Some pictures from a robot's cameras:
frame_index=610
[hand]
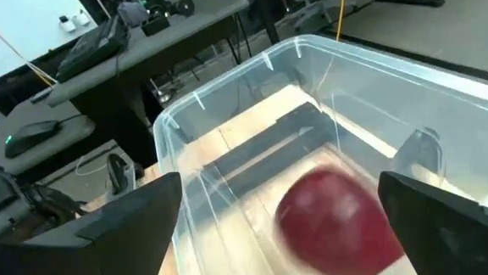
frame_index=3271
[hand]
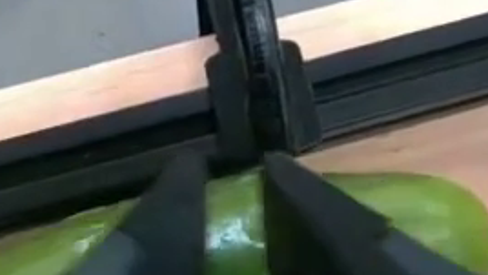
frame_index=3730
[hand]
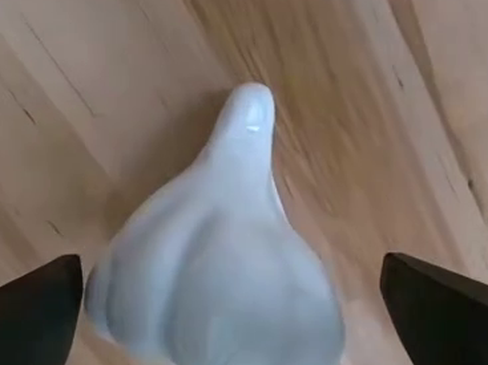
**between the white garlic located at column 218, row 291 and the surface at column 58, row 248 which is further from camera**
The surface at column 58, row 248

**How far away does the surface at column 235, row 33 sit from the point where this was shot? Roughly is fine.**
About 0.1 m

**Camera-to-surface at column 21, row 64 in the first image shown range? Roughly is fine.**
About 2.3 m

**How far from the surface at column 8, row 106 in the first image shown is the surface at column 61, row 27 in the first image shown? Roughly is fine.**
About 0.8 m

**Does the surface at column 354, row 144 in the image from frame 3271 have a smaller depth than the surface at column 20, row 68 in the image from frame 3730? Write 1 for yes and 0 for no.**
0

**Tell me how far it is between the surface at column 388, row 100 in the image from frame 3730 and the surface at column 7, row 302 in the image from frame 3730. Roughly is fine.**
About 0.1 m

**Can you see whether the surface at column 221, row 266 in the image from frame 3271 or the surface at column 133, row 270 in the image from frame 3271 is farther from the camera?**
The surface at column 221, row 266 in the image from frame 3271

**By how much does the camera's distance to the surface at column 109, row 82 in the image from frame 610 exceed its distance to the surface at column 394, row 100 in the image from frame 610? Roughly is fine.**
About 0.4 m

